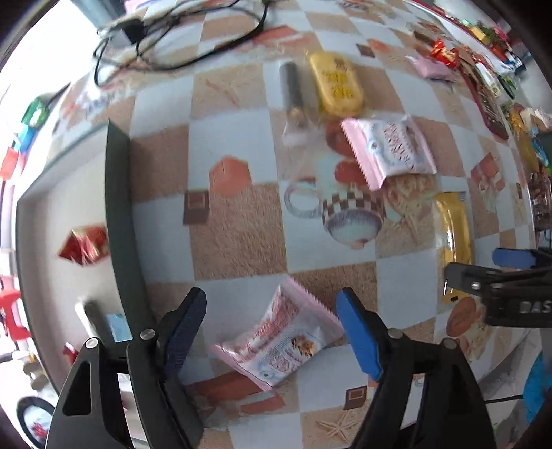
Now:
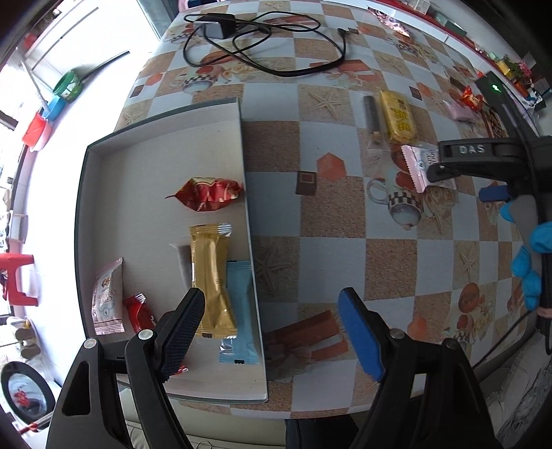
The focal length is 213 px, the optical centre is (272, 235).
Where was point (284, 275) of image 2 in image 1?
hidden
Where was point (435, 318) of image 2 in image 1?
hidden
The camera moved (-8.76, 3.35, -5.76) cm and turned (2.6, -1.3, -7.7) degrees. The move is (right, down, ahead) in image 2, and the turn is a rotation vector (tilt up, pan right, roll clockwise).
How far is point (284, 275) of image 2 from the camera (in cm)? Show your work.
Same point in image 1: hidden, so can't triangulate
Depth by eye ≈ 20.4 cm
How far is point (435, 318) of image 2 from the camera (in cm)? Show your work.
Same point in image 1: hidden, so can't triangulate
Depth by eye ≈ 19.1 cm
